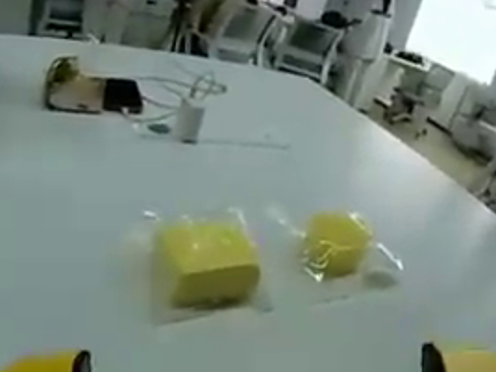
To fit around the yellow silicone block at pixel (x=206, y=261), the fingers should spread 95 millimetres.
By my estimate, the yellow silicone block at pixel (x=206, y=261) is 343 millimetres from the camera.
